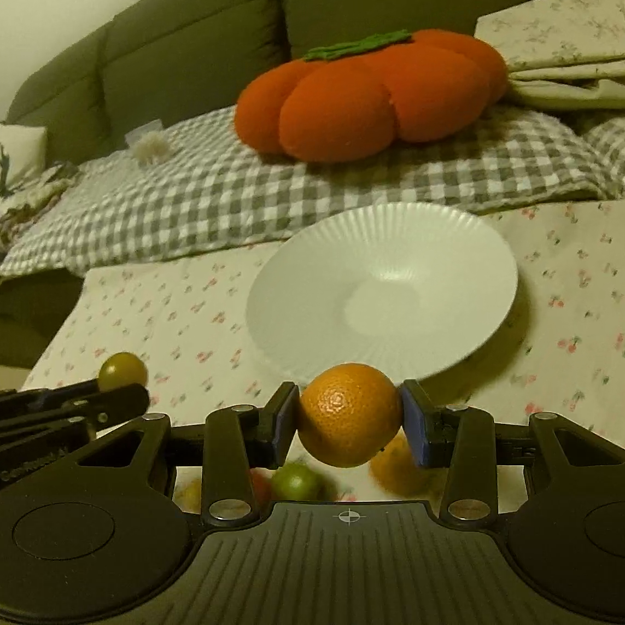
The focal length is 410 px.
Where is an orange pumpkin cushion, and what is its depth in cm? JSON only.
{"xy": [424, 85], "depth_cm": 37.8}
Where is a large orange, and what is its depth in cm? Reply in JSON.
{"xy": [351, 406], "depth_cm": 12.2}
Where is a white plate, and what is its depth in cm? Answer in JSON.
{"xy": [397, 287], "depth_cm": 35.1}
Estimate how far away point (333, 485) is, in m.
0.23
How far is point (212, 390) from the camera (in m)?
0.32
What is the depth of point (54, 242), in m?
0.57
